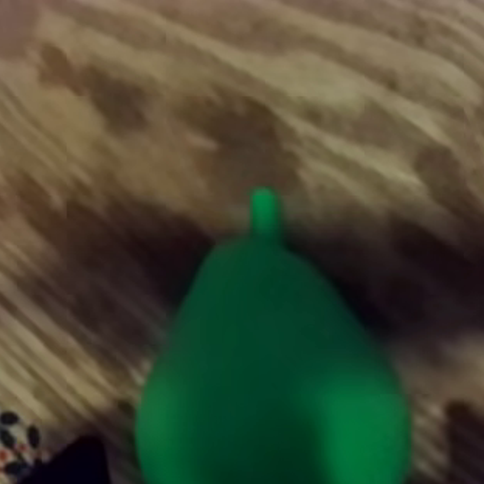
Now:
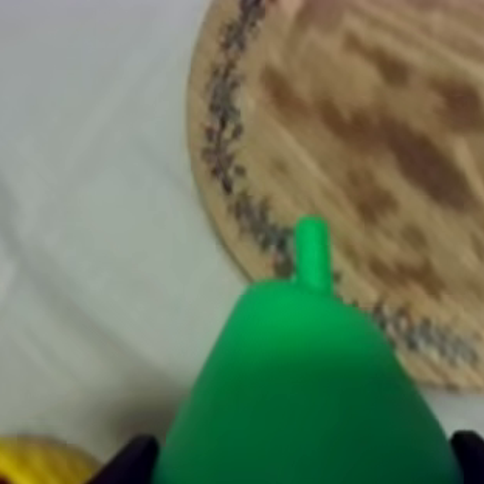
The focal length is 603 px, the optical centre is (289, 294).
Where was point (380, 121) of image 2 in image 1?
[110, 199]
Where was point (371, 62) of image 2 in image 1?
[85, 93]
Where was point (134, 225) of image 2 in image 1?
out of view
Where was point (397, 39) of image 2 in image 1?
[121, 41]
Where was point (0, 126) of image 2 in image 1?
out of view
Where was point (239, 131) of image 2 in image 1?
out of view
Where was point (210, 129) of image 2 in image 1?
out of view
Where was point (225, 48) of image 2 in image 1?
out of view
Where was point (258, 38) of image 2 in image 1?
out of view
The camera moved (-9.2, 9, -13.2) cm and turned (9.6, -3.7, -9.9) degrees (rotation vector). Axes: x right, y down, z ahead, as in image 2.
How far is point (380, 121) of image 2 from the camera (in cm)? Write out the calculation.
In image 1: (110, 199)
Lens distortion: too large to triangulate
Depth by eye ≈ 32.0 cm
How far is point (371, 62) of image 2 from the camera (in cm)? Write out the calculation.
In image 1: (85, 93)
Lens distortion: too large to triangulate
Depth by eye ≈ 32.1 cm
